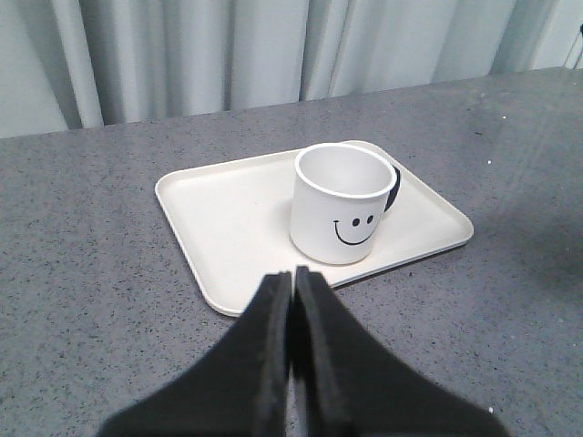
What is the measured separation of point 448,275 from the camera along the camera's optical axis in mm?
440

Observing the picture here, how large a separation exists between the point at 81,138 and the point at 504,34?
841mm

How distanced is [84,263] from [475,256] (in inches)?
15.06

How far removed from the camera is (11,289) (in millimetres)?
370

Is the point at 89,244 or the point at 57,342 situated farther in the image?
the point at 89,244

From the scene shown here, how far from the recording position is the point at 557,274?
0.458 meters

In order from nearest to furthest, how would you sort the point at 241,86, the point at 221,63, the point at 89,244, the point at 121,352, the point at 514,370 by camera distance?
1. the point at 121,352
2. the point at 514,370
3. the point at 89,244
4. the point at 221,63
5. the point at 241,86

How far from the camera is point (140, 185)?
503 mm

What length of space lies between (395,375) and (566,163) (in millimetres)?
705

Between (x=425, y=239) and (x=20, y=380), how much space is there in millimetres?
377

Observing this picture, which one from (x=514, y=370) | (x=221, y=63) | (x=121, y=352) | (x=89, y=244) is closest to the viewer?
(x=121, y=352)

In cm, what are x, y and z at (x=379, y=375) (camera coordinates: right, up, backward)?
(1.4, -2.8, -7.0)

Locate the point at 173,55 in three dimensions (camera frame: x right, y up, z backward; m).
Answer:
(-0.167, 0.201, -0.631)

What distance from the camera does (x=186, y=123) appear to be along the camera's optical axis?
63.3 centimetres

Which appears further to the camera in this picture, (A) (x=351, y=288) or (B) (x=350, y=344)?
(A) (x=351, y=288)

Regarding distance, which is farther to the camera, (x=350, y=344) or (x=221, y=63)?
(x=221, y=63)

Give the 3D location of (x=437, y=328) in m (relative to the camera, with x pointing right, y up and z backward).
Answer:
(0.125, -0.111, -0.385)

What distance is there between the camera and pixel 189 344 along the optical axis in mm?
346

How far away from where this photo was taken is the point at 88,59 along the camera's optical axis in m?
0.559

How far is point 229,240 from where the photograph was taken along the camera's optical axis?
44.1 centimetres

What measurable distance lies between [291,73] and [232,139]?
17.3 cm

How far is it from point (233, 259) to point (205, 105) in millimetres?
322

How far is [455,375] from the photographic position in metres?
0.350
